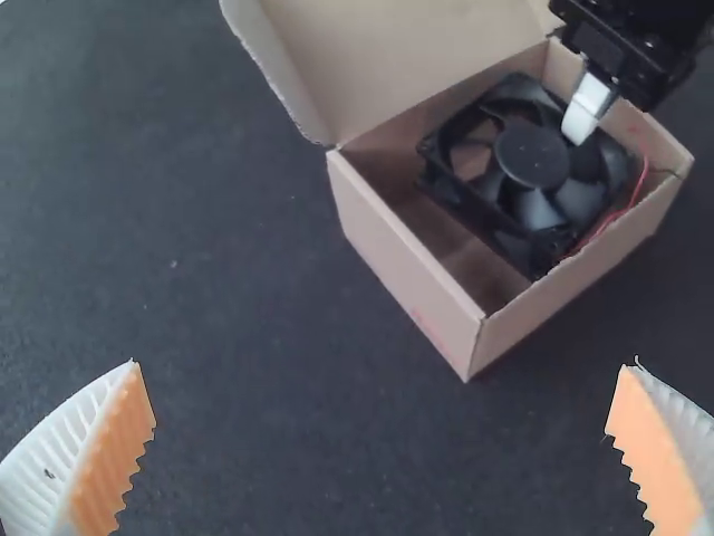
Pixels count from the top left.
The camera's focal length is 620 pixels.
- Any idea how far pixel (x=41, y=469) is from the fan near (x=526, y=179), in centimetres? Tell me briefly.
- As the crow flies, pixel (x=41, y=469) to the fan near (x=526, y=179) is 27.4 cm.
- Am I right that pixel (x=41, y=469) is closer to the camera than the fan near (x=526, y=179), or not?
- yes
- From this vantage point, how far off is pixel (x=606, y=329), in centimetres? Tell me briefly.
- Looking through the camera, pixel (x=606, y=329) is about 36.6 cm away.
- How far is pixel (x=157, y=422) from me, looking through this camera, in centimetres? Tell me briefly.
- The distance from the camera to pixel (x=157, y=422) is 34.9 cm.
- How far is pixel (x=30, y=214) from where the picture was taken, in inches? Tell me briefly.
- The camera is separated from pixel (x=30, y=214) by 16.9 in.
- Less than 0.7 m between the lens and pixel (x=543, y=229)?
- yes
